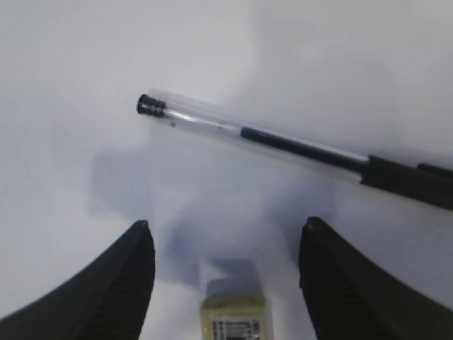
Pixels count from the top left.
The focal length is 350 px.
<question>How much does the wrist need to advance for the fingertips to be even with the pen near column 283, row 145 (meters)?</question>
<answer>The gripper's remaining advance to be level with the pen near column 283, row 145 is 0.015 meters.</answer>
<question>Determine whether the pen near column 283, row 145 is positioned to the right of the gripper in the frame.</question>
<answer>yes</answer>
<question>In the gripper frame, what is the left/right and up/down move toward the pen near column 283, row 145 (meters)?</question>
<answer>The in-plane displacement from the gripper axis to the pen near column 283, row 145 amounts to 0.022 meters to the right and 0.025 meters up.</answer>
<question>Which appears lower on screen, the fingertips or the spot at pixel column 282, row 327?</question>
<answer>In the frame, the spot at pixel column 282, row 327 appears lower than the fingertips.</answer>
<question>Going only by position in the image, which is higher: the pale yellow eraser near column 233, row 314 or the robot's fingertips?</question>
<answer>In the image, the robot's fingertips appear higher than the pale yellow eraser near column 233, row 314.</answer>
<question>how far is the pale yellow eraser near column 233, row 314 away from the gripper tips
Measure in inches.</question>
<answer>Right now, the pale yellow eraser near column 233, row 314 is 1.1 inches from the gripper tips.</answer>
